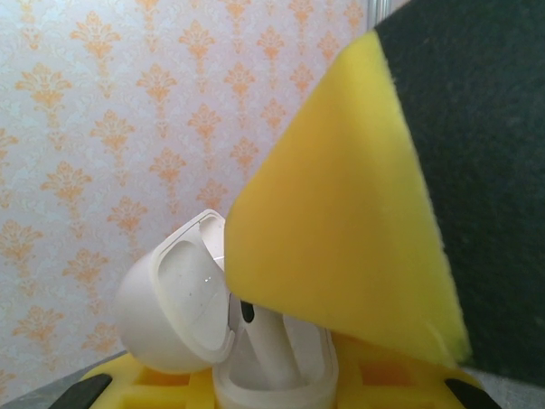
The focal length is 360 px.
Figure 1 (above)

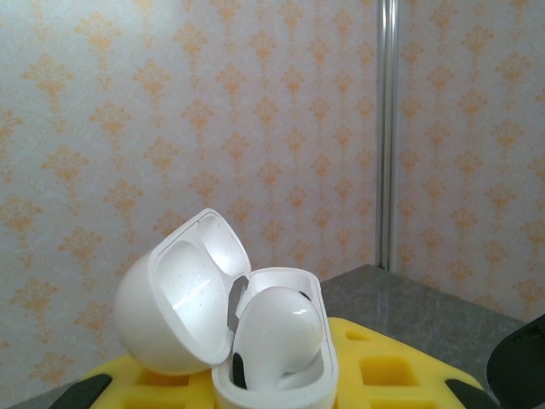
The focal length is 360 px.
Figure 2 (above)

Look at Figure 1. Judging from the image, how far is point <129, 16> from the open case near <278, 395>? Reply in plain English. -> I'd say 54.5 centimeters.
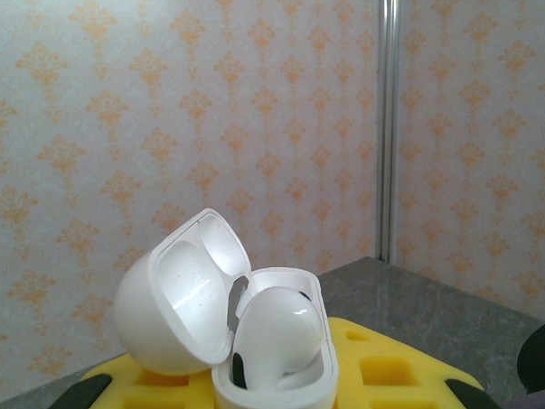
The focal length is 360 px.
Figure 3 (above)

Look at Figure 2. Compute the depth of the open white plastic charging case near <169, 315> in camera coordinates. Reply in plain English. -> Estimated at 5.5 centimeters.
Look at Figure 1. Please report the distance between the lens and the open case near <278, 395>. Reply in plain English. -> I'd say 5.2 centimeters.
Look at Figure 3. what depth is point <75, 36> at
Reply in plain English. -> Around 49.4 centimeters.
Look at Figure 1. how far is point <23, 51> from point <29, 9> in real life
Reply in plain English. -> About 4.7 centimeters, straight-line.
